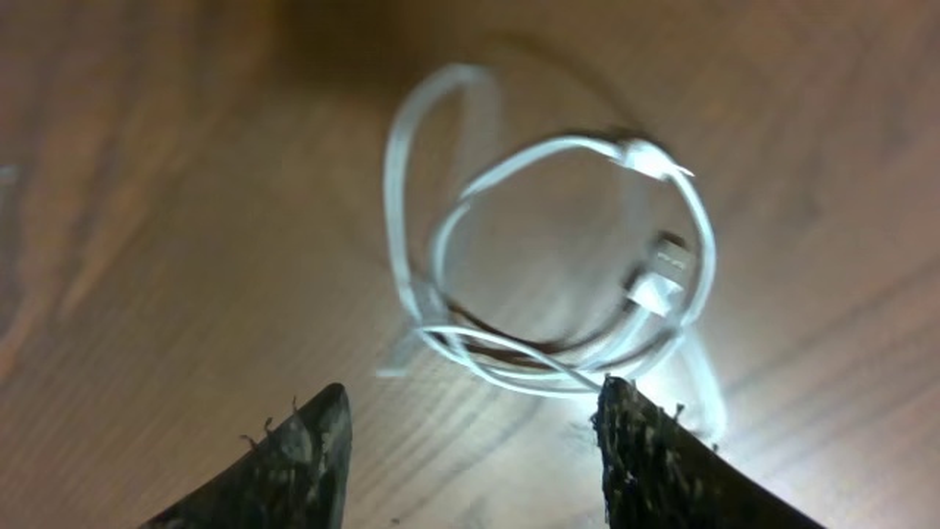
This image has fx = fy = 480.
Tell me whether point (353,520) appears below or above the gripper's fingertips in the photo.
below

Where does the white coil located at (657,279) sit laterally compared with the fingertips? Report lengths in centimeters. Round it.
7 right

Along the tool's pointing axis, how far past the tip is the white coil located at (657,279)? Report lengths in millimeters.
93

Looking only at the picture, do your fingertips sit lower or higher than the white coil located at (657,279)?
lower

